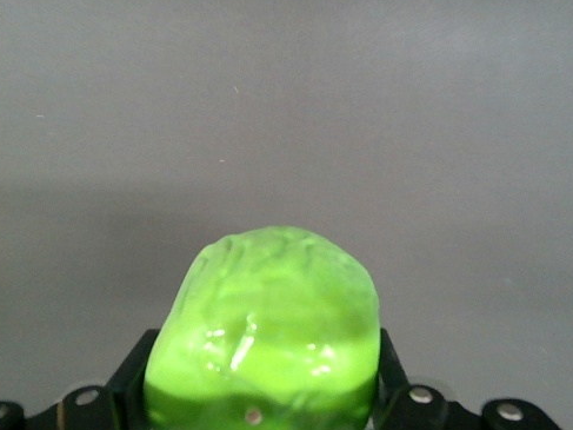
**Question:** The point at (x=12, y=291) from the point at (x=254, y=345), distance? (in millimeters) Leave out the unit.
**Answer:** 422

**Question:** what is distance between the point at (x=160, y=411) and the point at (x=128, y=27)
(in millimeters) Leave out the unit.
**Answer:** 347

**Question:** Depth of the point at (x=254, y=345) from the viewer? (in millimeters) Leave out the unit.
**Answer:** 113

**Question:** Depth reading at the point at (x=12, y=291)? (in millimeters) Leave out the unit.
**Answer:** 443

**Question:** How far is the point at (x=91, y=160) to the point at (x=19, y=71)? (in millimeters) Leave out the unit.
**Answer:** 96

**Question:** What's the z-distance of the point at (x=304, y=110) from the camera? (in millimeters) Leave out the unit.
**Answer:** 396

**Question:** Which one is closer to the lens, the point at (x=160, y=411) or the point at (x=19, y=71), in this image?
**Answer:** point at (x=160, y=411)

**Question:** How much distance separates the camera from the point at (x=128, y=27)? (in millimeters) Leave out the unit.
**Answer:** 377

